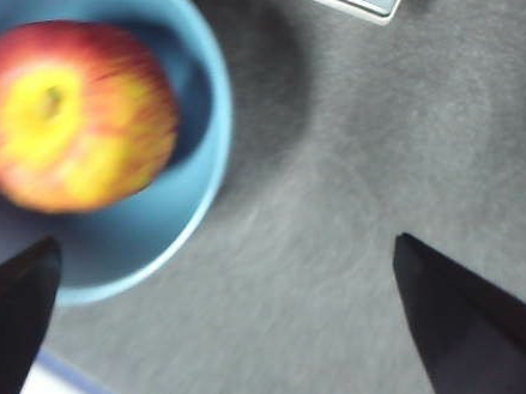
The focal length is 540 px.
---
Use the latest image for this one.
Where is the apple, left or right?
left
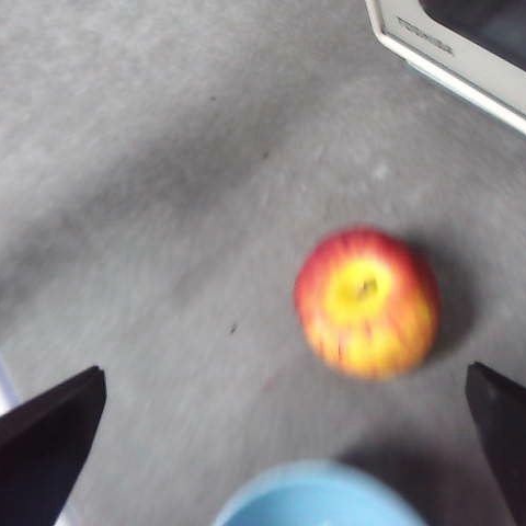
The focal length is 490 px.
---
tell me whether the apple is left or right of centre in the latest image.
right
